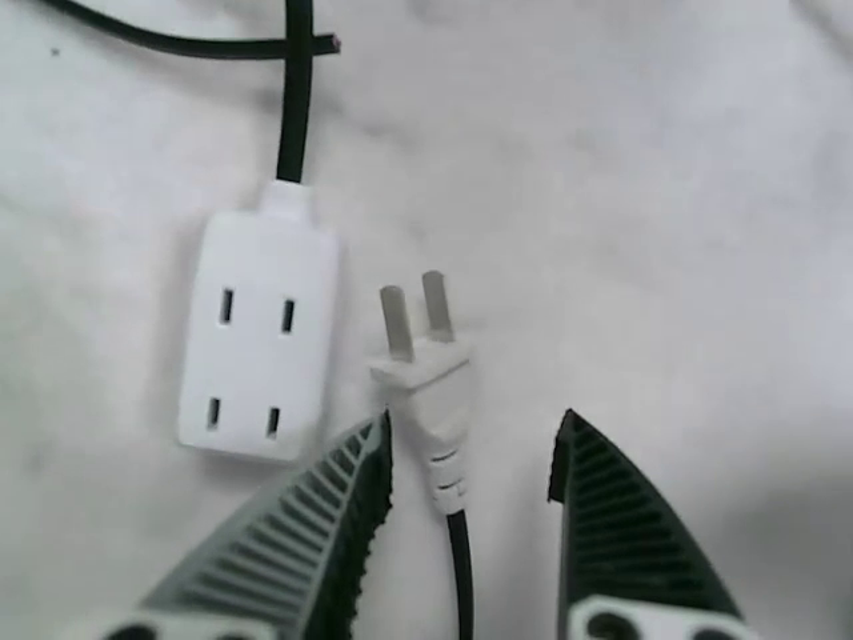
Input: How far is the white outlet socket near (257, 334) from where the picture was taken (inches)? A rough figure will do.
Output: ~5 in
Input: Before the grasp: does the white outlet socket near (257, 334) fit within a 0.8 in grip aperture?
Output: nope
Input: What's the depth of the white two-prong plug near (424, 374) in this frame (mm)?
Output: ~137 mm
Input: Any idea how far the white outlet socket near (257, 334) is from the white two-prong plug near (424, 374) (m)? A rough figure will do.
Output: ~0.04 m
